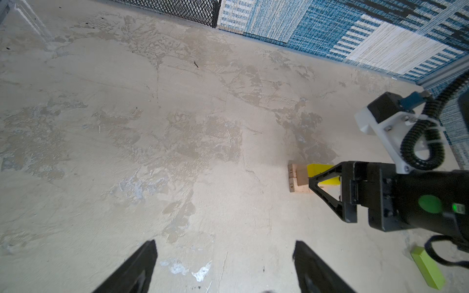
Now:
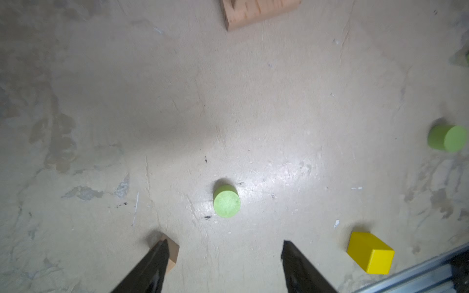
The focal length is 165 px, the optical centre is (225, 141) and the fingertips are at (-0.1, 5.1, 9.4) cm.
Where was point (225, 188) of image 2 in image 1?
out of view
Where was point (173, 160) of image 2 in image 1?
[243, 261]
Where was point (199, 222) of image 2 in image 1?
out of view
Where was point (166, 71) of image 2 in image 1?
[255, 201]
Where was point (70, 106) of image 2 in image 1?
[198, 200]
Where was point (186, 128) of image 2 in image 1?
[257, 240]
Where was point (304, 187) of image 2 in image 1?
out of view
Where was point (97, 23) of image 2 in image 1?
[230, 164]
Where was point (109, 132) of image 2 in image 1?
[212, 225]
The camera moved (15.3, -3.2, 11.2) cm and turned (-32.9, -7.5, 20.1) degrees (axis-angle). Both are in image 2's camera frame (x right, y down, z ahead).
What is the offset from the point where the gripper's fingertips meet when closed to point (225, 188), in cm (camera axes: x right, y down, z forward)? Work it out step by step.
Match in image 1: out of view, so can't triangulate
Depth ≈ 18.4 cm
Right of the camera ≈ 0.0 cm
Down from the camera ≈ 4.9 cm
Offset = (right, down, depth) − fingertips = (0.0, 4.9, 18.4) − (-0.1, 5.1, 9.4) = (0.1, -0.2, 9.0) cm
Between the fingers? no
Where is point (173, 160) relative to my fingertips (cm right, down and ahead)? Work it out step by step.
Match in image 1: (243, 261)
Lens distortion: small
With the camera's turn undone = (243, 261) rotated by (32.9, 7.5, -20.1) degrees = (279, 139)
Parallax in x = 279 − 173 = 106 px
Pixels from centre = 279 − 225 = 54 px
Depth = (focal length × move right − pixels from centre × move ahead) / parallax = (165 × 15.3 − 54 × 11.2) / 106 = (2524.5 − 604.8) / 106 = 1919.7 / 106 = 18.1 cm
Right of the camera ≈ -5.7 cm
Down from the camera ≈ 1.9 cm
Offset = (right, down, depth) − fingertips = (-5.7, 1.9, 18.1) − (-0.1, 5.1, 9.4) = (-5.6, -3.2, 8.7) cm
Between the fingers? no
